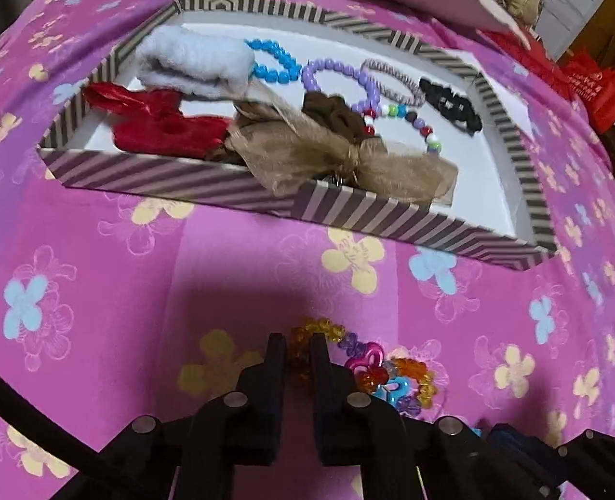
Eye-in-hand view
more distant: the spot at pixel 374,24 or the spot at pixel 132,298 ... the spot at pixel 374,24
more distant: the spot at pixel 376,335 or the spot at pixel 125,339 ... the spot at pixel 376,335
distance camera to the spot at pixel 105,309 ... 0.119 m
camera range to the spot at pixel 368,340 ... 0.142 m
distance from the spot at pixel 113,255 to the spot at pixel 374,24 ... 0.301 m
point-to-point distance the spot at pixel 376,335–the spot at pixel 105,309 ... 0.137 m
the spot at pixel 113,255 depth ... 0.130 m
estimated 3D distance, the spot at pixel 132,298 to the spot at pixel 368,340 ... 0.119 m
